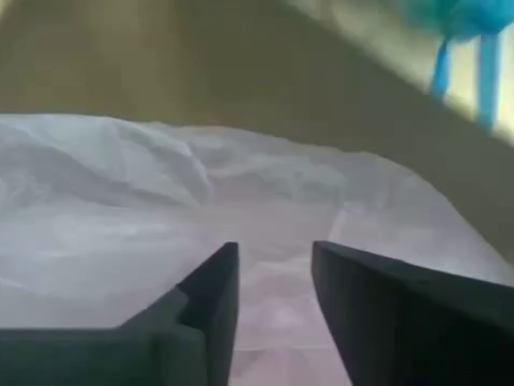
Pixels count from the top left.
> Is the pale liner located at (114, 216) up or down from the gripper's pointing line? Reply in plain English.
You'd move down.
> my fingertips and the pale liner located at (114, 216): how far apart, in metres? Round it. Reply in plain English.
0.23 metres away.
